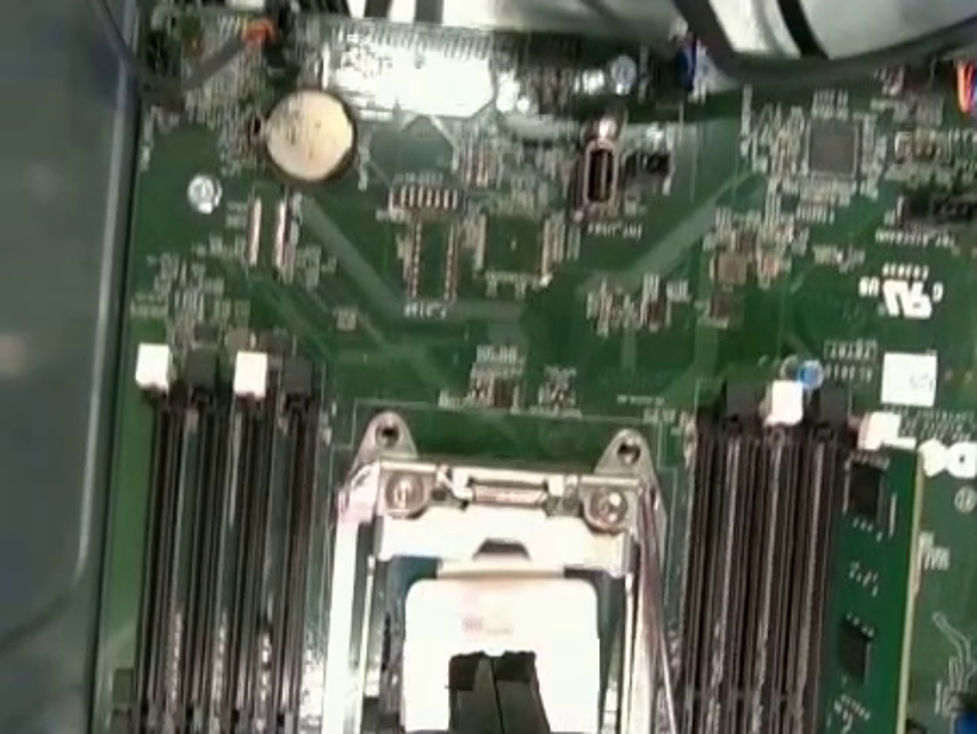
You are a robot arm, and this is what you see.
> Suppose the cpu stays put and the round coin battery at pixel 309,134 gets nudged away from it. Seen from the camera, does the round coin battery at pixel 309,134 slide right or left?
Left
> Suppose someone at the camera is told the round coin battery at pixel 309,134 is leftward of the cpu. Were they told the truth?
Yes
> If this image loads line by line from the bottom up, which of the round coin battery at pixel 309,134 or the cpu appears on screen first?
The cpu
